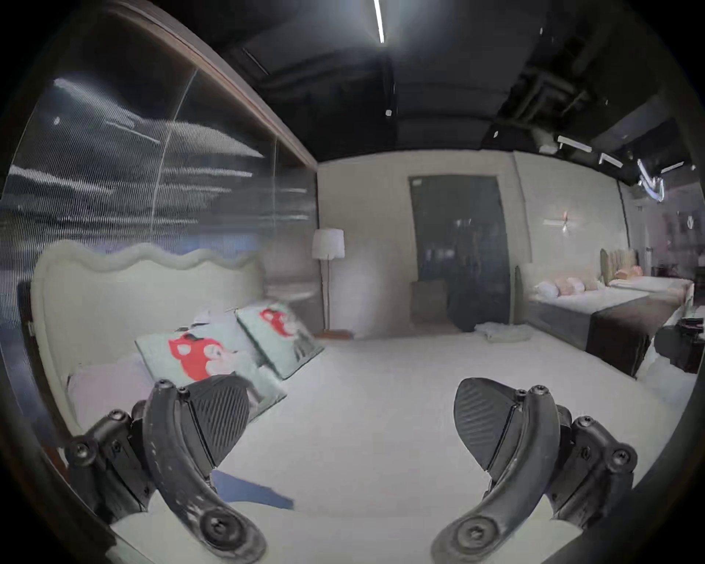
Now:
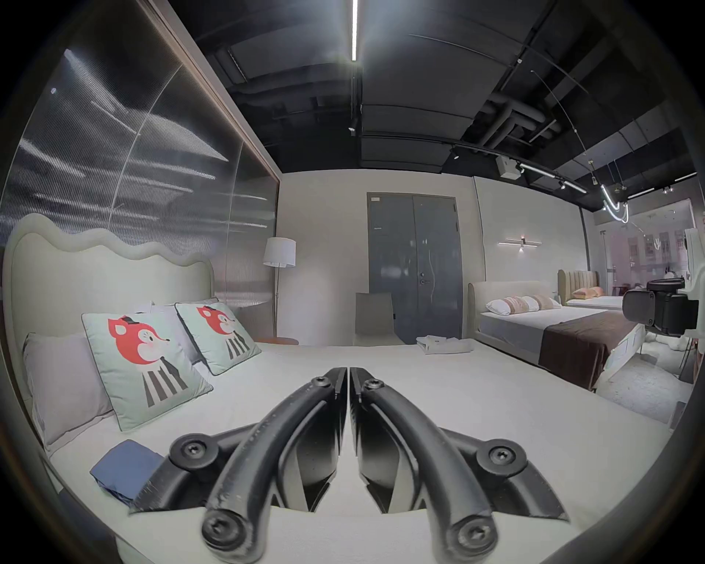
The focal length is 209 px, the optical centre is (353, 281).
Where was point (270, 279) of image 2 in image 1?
[317, 270]
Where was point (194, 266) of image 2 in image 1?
[246, 268]
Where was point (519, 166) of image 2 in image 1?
[556, 141]
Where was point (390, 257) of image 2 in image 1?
[436, 242]
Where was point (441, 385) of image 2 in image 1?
[510, 376]
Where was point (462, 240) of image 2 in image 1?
[506, 220]
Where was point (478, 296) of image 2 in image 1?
[525, 279]
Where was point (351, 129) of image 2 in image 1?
[388, 111]
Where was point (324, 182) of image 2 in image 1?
[362, 168]
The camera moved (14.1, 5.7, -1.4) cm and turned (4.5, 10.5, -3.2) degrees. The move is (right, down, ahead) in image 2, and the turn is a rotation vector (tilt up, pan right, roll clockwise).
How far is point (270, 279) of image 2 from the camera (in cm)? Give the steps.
Match in image 1: (317, 270)
Lens distortion: small
Without the rotation = (317, 270) rotated by (-4.5, -10.5, 3.2) degrees = (276, 283)
Parallax in x = 276 - 270 = 6 px, too small to triangulate
Depth ~ 276.0 cm
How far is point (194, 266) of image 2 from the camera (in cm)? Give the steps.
Match in image 1: (246, 268)
Lens distortion: too large to triangulate
Depth ~ 119.7 cm
